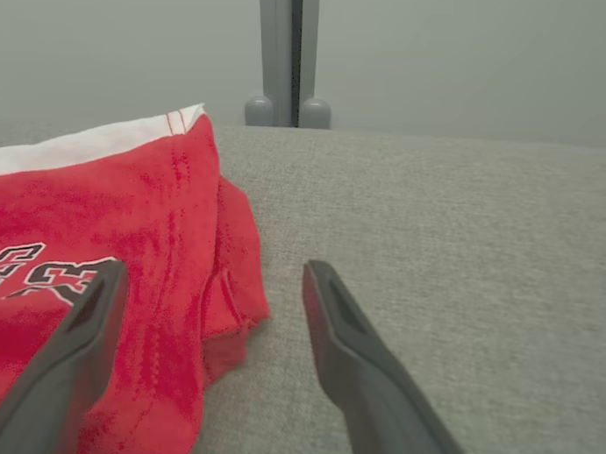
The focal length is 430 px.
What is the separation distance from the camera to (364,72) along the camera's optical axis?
0.541m

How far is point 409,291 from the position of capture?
0.503 feet

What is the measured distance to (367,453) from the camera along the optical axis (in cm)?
7.1

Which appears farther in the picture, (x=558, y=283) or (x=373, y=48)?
(x=373, y=48)

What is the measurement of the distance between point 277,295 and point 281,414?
42 mm

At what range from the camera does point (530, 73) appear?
20.62 inches

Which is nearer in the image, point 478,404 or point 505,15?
point 478,404

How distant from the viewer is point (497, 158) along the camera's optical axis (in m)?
0.237

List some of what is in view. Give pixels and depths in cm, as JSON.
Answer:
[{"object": "grey post", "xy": [282, 5], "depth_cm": 50.8}]

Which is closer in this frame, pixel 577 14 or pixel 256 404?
pixel 256 404

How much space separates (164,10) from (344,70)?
0.232 meters

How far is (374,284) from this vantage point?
155 millimetres

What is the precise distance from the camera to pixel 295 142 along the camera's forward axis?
0.803 feet

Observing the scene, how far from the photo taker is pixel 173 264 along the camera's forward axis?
12.6 cm

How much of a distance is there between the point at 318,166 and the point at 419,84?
37.2 centimetres

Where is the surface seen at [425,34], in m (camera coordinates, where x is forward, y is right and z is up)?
(0.508, 0.128, 0.208)

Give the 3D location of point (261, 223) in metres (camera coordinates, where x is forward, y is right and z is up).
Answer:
(0.179, -0.017, 0.002)

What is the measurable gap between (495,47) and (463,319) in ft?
1.478
